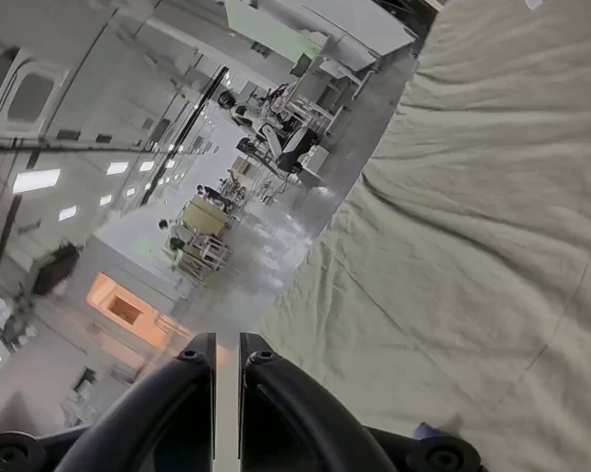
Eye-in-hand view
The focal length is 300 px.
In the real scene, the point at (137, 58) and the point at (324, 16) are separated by 535 centimetres, point to point.
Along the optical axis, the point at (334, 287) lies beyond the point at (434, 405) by 41 centimetres.
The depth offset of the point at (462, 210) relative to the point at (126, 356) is -571 centimetres.
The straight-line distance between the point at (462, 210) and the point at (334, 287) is 36 centimetres.
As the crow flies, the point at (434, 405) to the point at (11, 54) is 366 centimetres.
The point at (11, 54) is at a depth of 156 centimetres.
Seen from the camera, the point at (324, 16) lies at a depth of 279 centimetres.
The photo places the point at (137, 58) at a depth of 564 centimetres.
